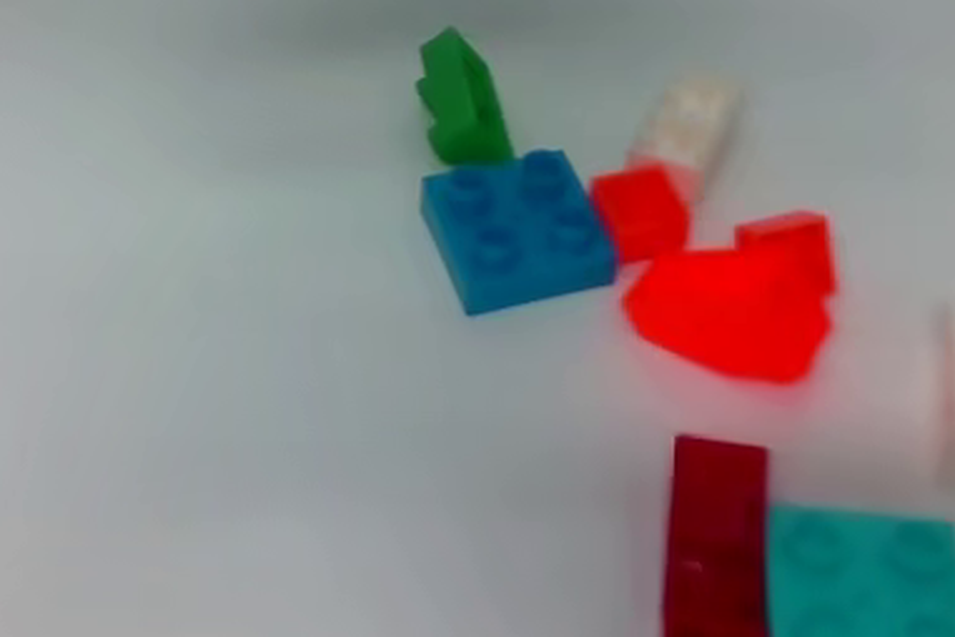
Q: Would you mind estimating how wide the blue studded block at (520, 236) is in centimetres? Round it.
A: 3
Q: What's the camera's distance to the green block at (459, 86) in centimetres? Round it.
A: 32
